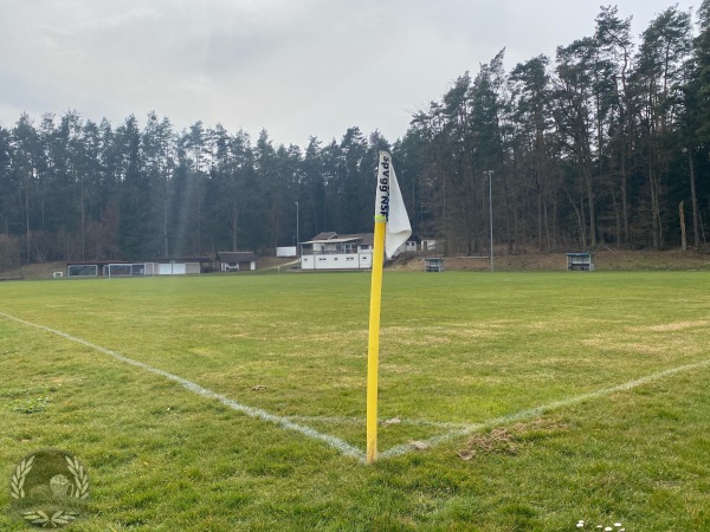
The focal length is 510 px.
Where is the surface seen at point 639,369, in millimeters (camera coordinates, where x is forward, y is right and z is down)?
(7234, 4030, 1466)

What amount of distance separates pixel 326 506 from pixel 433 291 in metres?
22.8

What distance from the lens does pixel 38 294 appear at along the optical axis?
3052 cm

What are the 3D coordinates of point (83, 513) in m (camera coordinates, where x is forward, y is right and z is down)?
(3.35, -1.78, 1.63)

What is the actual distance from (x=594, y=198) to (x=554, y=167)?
5.48 meters

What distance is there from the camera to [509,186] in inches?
2482

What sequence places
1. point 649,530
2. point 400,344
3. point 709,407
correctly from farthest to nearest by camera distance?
point 400,344, point 709,407, point 649,530

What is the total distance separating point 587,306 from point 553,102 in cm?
4606

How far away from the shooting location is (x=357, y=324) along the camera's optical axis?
1328 centimetres

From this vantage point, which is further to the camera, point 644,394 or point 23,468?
point 644,394

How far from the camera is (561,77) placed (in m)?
54.1

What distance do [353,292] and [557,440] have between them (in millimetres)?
22113

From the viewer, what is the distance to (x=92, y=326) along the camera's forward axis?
13633 millimetres

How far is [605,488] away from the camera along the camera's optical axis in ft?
11.5

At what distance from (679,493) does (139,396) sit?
18.7 ft

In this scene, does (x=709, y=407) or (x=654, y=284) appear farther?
(x=654, y=284)

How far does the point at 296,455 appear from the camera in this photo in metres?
4.26

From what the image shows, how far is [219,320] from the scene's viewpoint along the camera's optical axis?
48.3 ft

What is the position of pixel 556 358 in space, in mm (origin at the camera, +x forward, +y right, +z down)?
(8148, 3218, 1481)

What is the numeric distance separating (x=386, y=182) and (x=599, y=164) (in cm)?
5851

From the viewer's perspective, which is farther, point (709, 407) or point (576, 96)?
point (576, 96)

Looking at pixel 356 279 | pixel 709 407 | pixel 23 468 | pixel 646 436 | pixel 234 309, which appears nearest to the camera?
pixel 23 468

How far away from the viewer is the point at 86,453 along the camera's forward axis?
14.4ft
